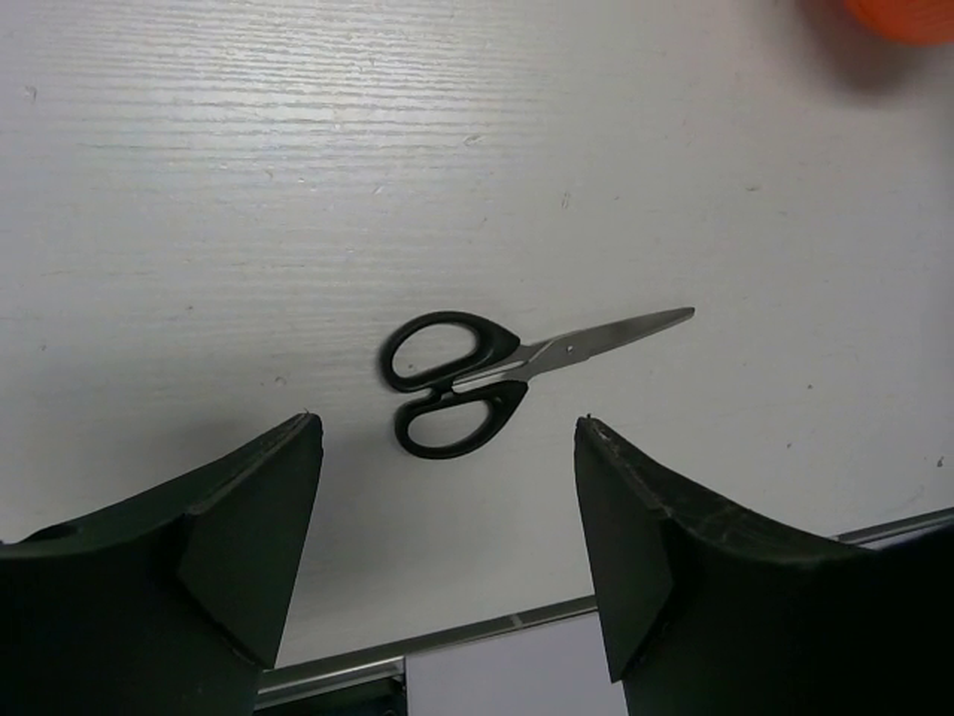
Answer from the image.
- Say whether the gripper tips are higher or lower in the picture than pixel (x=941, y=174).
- lower
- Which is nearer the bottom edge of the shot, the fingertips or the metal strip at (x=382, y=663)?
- the metal strip at (x=382, y=663)
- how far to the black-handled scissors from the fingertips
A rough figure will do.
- 4 in
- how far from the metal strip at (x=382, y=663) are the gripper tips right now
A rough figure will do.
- 7 in
